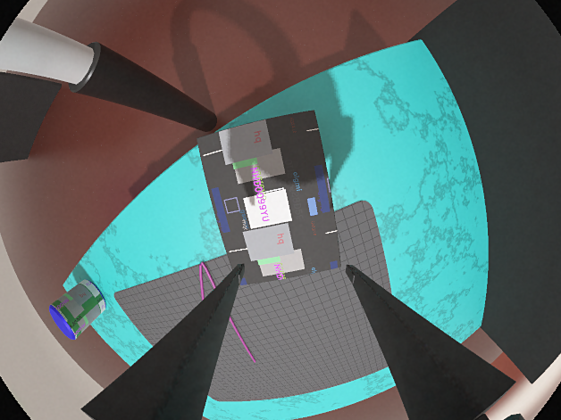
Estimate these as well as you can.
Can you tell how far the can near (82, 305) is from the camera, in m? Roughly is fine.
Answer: 0.21 m.
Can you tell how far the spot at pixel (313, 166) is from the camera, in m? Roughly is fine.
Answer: 0.18 m.
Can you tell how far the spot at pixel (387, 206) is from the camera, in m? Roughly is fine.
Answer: 0.22 m.
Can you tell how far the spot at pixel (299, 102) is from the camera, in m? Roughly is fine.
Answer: 0.19 m.
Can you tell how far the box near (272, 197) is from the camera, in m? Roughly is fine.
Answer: 0.19 m.
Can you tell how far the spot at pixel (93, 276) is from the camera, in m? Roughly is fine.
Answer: 0.25 m.
